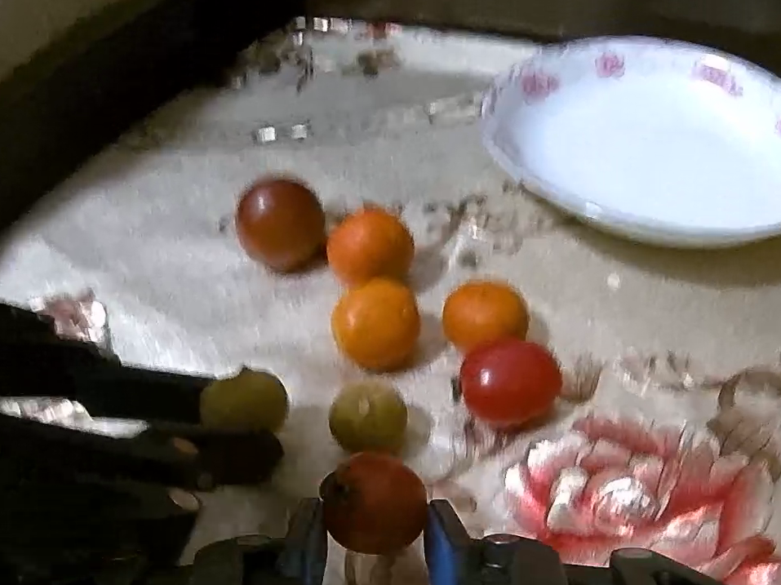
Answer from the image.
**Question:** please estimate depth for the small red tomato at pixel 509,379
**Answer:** 18.7 centimeters

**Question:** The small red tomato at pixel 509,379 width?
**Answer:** 3.3 centimeters

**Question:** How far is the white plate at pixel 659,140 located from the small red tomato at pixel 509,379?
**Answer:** 18.0 centimeters

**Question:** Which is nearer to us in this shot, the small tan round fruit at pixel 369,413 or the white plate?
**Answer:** the small tan round fruit

